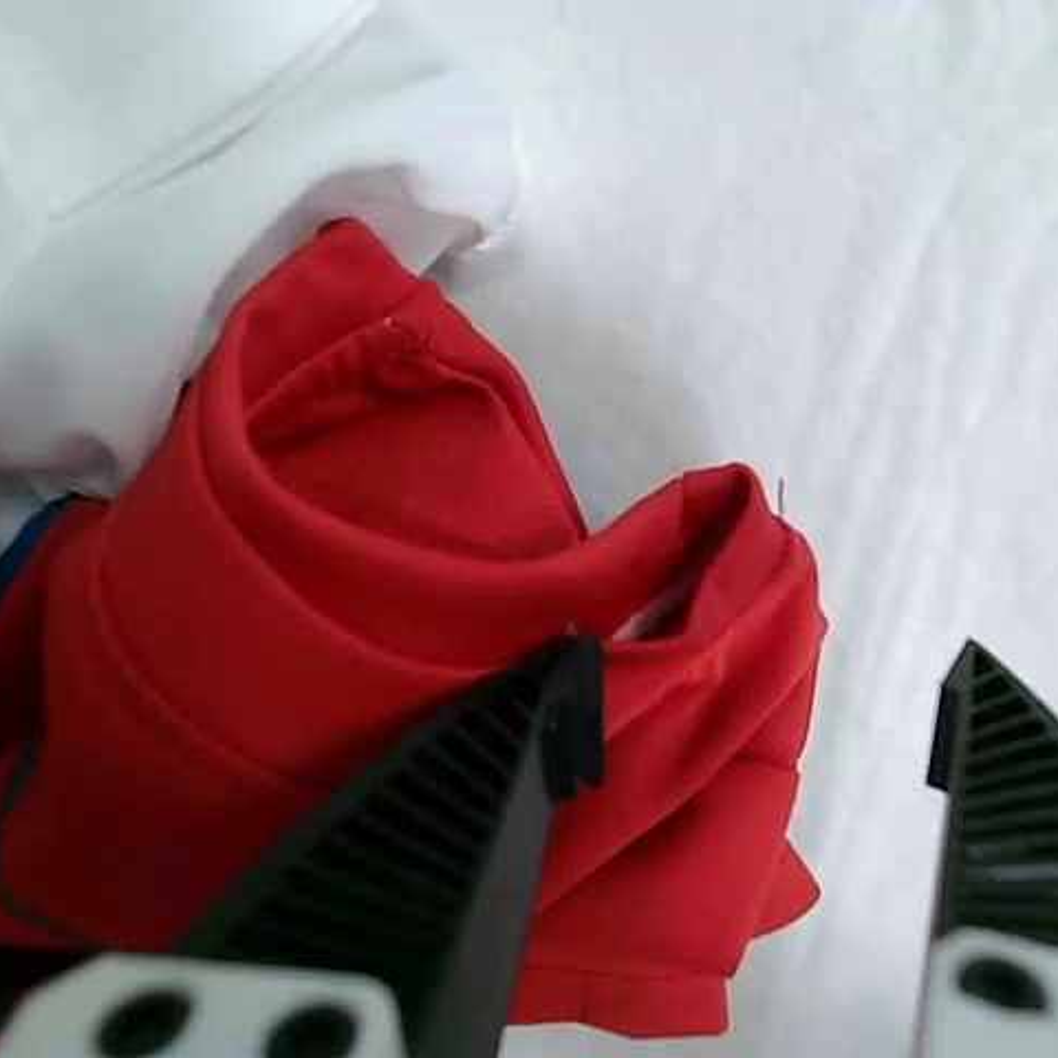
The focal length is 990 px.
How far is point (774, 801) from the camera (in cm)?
15.6
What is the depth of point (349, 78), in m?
0.143
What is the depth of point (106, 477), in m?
0.141
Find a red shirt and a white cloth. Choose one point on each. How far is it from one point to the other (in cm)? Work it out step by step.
Red shirt: at (382, 640), depth ~ 11.4 cm
White cloth: at (164, 179), depth ~ 12.9 cm
Offset across the image ~ 6.6 cm
Depth offset = 12.9 - 11.4 = 1.5 cm
Straight-line distance = sqrt(offset across the image**2 + depth offset**2) = sqrt(6.6**2 + 1.5**2) = 6.8 cm
